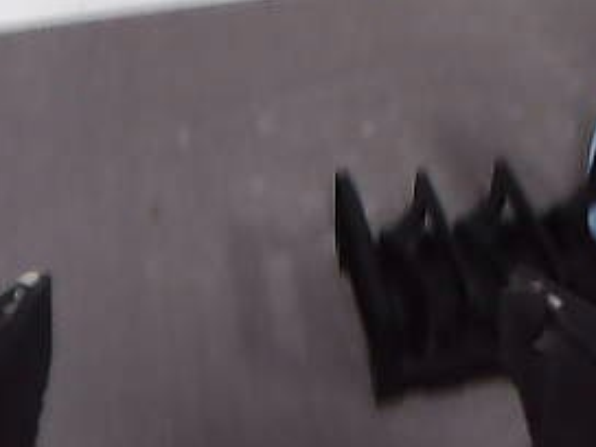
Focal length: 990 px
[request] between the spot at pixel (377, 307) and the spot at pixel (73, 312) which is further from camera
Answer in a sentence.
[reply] That would be the spot at pixel (73, 312).
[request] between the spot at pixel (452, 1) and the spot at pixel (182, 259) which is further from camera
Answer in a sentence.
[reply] That would be the spot at pixel (452, 1).
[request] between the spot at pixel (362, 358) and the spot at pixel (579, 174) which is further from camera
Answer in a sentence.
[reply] That would be the spot at pixel (579, 174).
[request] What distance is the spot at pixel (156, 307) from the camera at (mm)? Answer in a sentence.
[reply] That's 651 millimetres.
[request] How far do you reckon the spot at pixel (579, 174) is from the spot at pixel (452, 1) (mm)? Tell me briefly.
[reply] Around 249 millimetres, point to point.
